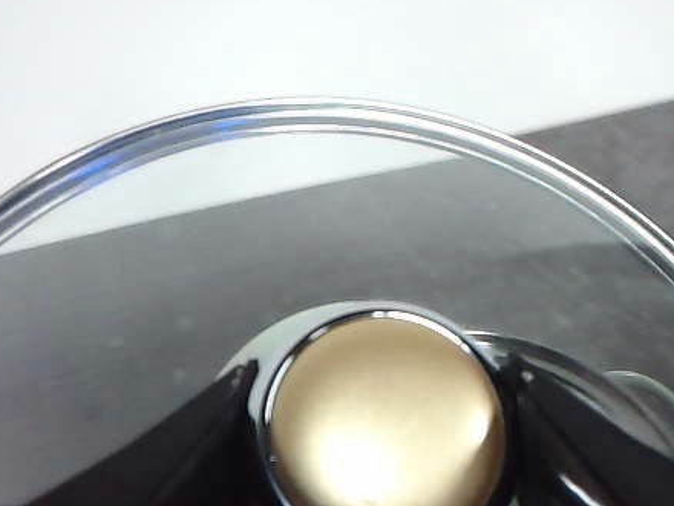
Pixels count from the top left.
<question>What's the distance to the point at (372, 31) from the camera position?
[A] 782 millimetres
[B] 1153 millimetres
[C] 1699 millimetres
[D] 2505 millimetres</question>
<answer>[A]</answer>
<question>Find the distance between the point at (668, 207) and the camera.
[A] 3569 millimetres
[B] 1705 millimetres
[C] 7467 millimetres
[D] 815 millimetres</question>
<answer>[D]</answer>
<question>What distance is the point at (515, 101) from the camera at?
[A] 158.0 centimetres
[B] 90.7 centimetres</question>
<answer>[B]</answer>
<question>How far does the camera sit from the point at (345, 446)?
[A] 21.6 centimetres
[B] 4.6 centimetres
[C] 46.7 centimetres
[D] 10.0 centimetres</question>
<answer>[D]</answer>
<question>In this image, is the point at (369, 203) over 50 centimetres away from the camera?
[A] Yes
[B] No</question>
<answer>[A]</answer>
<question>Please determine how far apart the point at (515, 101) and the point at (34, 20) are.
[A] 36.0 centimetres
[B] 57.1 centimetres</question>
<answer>[B]</answer>
